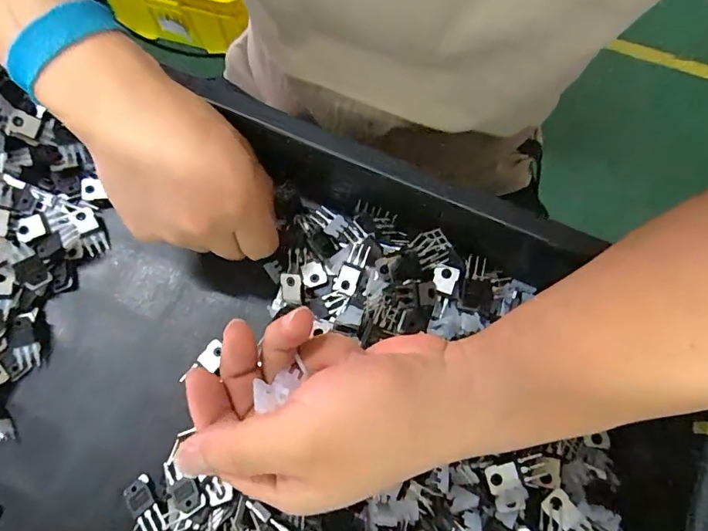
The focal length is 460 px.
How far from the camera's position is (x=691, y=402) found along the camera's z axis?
0.194m

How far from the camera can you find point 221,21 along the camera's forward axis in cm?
120.9

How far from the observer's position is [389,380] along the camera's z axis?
6.85 inches

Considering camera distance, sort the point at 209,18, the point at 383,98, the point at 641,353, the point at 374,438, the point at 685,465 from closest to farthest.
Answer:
the point at 374,438 → the point at 641,353 → the point at 685,465 → the point at 383,98 → the point at 209,18

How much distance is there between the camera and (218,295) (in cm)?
31.7

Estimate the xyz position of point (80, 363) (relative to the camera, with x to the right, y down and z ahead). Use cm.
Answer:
(-18.0, 6.5, 30.4)

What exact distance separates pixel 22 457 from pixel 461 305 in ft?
0.946

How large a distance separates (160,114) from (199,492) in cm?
21.0

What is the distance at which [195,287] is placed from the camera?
1.048 ft

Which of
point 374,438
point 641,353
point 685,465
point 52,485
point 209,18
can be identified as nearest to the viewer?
point 374,438

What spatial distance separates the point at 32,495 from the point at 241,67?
41.6cm

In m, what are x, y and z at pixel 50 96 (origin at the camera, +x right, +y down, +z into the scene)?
(-0.160, -0.089, 0.244)

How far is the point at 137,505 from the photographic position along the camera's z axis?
270 mm

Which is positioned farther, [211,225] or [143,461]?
[143,461]

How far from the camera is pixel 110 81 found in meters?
0.235

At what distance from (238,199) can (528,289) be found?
0.648 ft

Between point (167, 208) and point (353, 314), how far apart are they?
127mm

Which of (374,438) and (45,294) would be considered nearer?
(374,438)

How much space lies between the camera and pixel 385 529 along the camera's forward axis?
24.6 centimetres

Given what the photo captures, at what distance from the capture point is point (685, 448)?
0.765ft

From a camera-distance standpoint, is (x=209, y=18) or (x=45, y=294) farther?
(x=209, y=18)

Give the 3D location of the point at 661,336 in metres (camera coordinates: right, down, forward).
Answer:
(0.133, 0.031, 0.200)

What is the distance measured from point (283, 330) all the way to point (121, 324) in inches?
6.22
